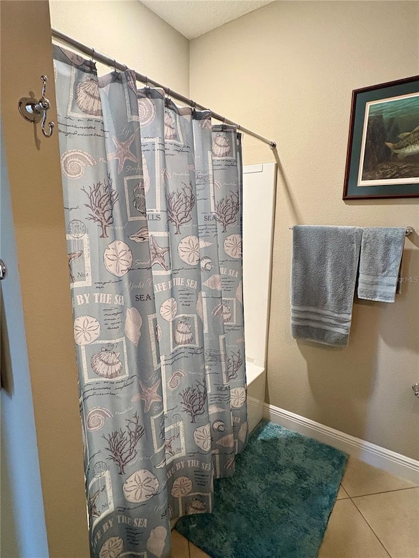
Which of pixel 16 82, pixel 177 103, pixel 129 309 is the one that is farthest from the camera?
pixel 177 103

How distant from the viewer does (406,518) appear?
4.58 ft

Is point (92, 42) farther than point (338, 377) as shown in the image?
No

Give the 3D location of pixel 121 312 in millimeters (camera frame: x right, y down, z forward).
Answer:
(-284, 108, 966)

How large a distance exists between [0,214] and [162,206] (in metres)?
0.55

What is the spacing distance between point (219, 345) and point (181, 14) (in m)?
1.86

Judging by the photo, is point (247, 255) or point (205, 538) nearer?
point (205, 538)

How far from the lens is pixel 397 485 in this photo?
157cm

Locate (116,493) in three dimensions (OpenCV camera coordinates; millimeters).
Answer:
(-331, 762, 1062)

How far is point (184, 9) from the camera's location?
1669 mm

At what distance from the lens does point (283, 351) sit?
75.3 inches

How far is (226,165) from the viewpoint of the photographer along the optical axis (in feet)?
4.52

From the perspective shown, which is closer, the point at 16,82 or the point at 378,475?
the point at 16,82

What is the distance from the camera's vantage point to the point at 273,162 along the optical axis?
1.76 m

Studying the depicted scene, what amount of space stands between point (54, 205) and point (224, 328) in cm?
96

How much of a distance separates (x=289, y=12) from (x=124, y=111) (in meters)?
1.31

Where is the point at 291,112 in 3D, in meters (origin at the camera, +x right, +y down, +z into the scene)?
(0.45, -0.92, 1.65)

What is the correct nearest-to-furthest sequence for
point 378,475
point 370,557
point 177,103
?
1. point 370,557
2. point 378,475
3. point 177,103

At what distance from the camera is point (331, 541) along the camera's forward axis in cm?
129

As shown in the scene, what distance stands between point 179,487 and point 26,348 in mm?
1092

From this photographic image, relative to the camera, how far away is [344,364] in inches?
67.1

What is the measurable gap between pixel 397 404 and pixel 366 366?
23cm

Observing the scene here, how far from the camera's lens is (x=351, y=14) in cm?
142
